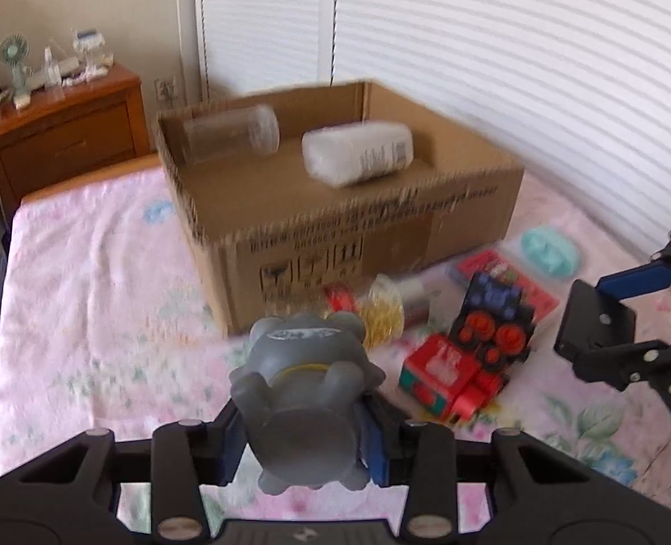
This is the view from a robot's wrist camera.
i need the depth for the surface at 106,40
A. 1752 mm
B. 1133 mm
B. 1133 mm

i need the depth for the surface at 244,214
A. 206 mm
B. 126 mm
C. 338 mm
C. 338 mm

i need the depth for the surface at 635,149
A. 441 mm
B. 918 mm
A. 441 mm

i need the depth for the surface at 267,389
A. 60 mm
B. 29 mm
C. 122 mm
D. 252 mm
C. 122 mm

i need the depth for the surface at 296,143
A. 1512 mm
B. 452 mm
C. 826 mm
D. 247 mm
B. 452 mm

